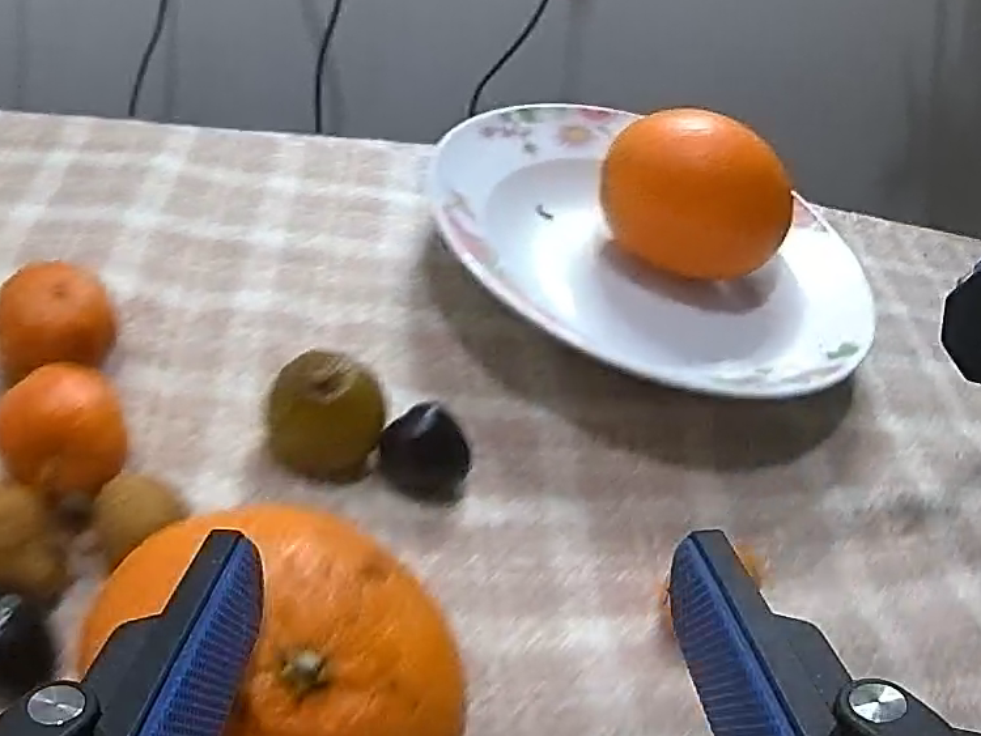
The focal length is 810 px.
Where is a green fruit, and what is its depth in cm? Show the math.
Position in the image: (326, 408)
Endpoints: (303, 473), (344, 357)
Size in pixels = √((344 - 303)² + (473 - 357)²) = 123 px
Physical size ≈ 3.3 cm
Distance from the camera = focal length × physical size / size in pixels = 810 × 3.3 / 123 = 21.7 cm
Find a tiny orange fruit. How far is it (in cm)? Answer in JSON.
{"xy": [58, 426], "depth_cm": 17.6}
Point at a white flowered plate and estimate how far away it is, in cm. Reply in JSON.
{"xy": [516, 178], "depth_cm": 32.4}
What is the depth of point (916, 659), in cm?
20.1
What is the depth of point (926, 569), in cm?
23.1
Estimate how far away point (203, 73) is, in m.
0.506
